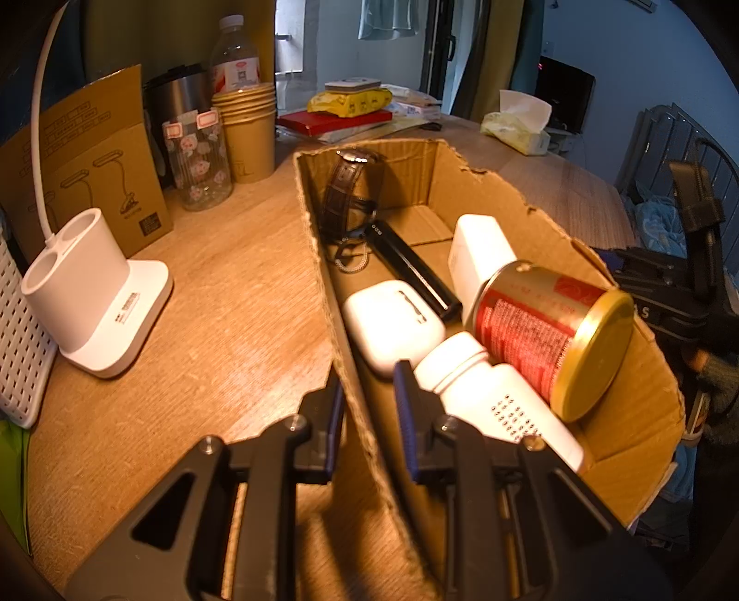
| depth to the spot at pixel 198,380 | 13.3 cm |
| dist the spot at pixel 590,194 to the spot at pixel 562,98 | 150.0 cm |
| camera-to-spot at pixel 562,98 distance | 107.9 cm |
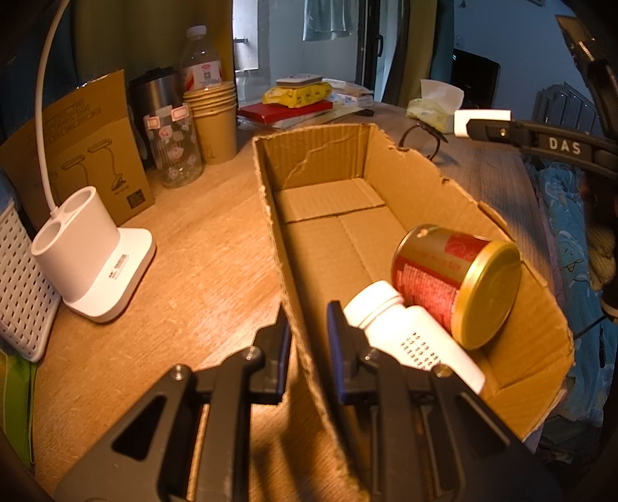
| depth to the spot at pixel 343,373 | 7.2 cm |
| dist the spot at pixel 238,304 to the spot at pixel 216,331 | 2.4 cm |
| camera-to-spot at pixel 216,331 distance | 14.1 cm |
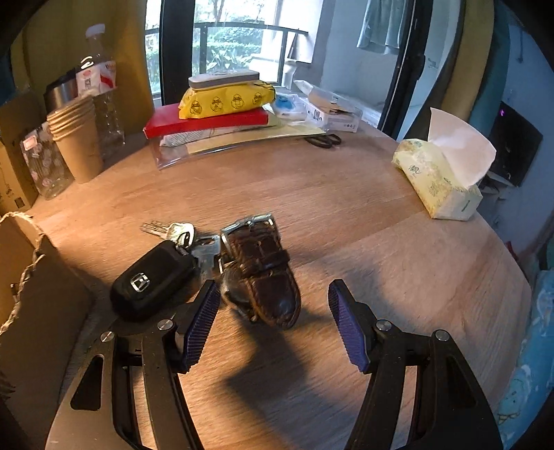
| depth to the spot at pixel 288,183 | 22.2 cm |
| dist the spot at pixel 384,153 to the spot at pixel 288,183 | 20.0 cm |
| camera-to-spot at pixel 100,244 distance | 14.7 cm |
